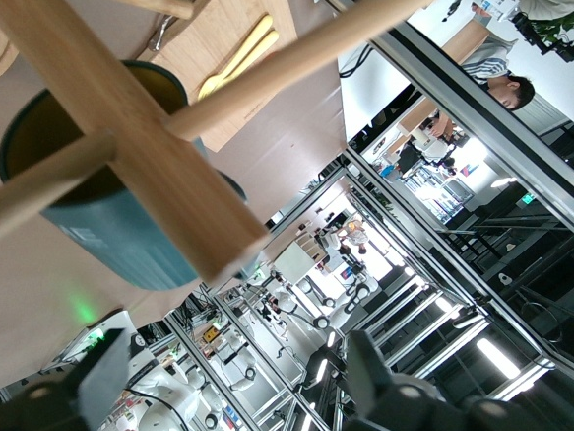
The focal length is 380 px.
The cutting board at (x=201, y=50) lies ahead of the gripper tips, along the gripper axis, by 13 inches.
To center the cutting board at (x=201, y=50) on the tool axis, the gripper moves 3 inches left and 9 inches up.
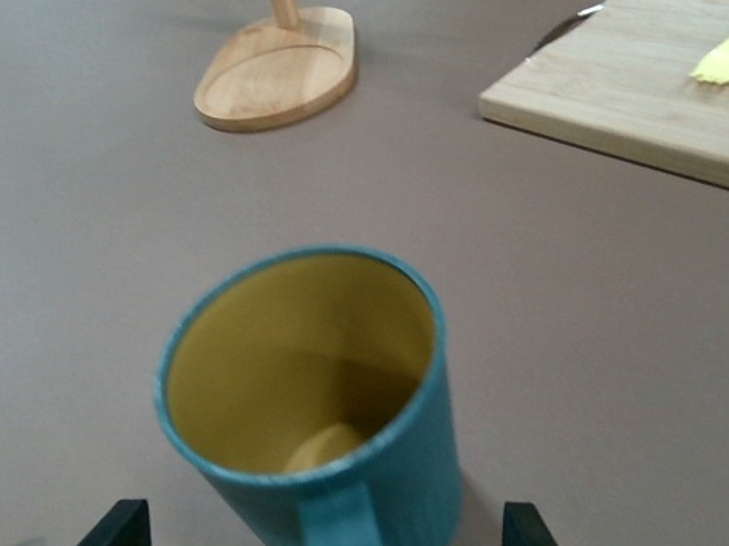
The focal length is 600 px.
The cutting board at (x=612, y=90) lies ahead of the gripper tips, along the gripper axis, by 9 inches.
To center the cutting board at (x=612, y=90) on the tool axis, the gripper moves 6 inches right and 7 inches up.
